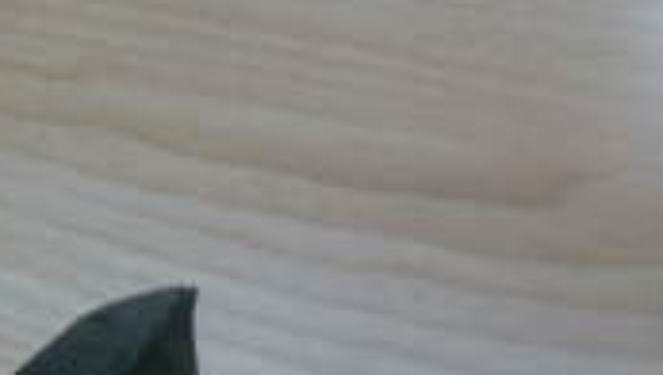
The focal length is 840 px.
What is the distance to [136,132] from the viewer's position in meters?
0.221

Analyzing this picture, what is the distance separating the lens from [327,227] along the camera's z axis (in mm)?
192

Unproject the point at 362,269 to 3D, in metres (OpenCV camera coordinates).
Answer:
(0.007, 0.018, 0.183)

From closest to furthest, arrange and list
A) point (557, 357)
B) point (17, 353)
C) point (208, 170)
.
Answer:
point (557, 357) < point (17, 353) < point (208, 170)

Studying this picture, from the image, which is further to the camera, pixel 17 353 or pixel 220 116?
pixel 220 116

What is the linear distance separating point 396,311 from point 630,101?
0.080 m

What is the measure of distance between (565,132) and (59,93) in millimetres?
131

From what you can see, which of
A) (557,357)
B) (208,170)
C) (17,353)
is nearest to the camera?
(557,357)

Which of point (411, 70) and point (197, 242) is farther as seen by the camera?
point (411, 70)

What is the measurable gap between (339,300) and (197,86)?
0.257ft

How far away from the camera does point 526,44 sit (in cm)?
21.7

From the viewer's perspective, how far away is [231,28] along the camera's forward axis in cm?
23.9

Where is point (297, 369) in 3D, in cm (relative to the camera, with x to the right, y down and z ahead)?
(-0.7, 3.7, 17.0)

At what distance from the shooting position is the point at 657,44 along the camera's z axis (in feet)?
0.688

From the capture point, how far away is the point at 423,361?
0.545 feet

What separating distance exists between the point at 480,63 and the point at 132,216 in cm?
9.4

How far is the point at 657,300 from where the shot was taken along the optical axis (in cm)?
16.5

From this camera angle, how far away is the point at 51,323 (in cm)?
18.9

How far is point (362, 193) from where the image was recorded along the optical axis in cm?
19.6

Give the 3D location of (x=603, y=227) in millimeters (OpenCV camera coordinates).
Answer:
(60, 9, 178)

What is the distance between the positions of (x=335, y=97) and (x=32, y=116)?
3.07 inches

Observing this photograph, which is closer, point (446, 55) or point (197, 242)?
point (197, 242)

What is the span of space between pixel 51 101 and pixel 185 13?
44 mm
